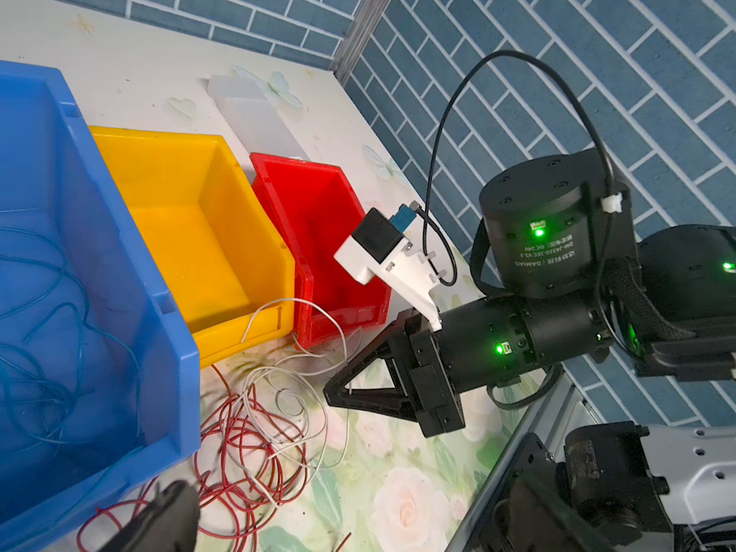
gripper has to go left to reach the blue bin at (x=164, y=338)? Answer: Yes.
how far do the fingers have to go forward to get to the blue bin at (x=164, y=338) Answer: 9.0 cm.
